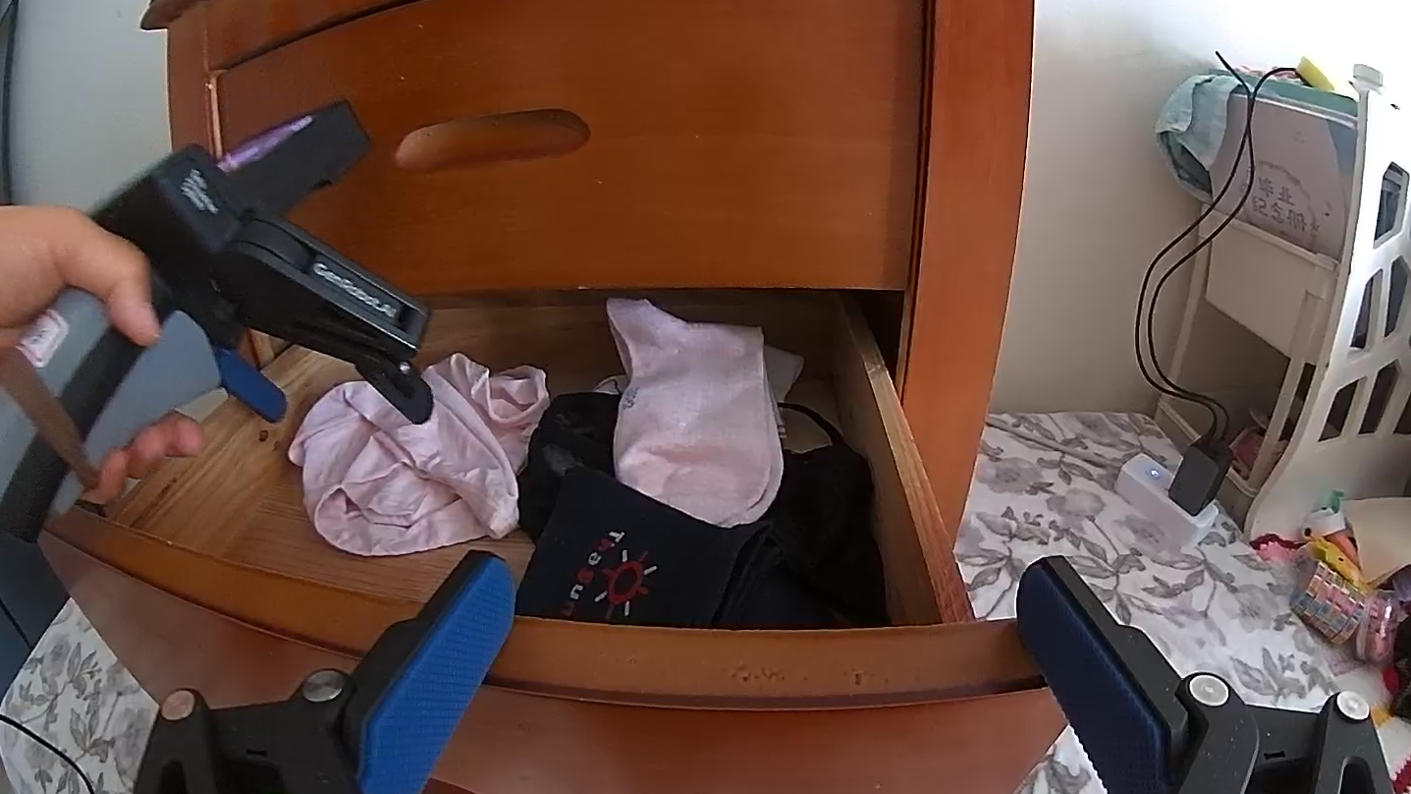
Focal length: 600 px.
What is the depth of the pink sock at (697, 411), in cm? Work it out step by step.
True size ≈ 7.9 cm
Edges: (617, 415), (776, 409)
Apparent size = √((776 − 617)² + (415 − 409)²) = 159 px
Depth = focal length × true size / apparent size = 600 × 7.9 / 159 = 29.8 cm
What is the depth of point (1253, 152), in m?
0.429
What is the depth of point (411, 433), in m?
0.283
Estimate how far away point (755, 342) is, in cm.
32.5
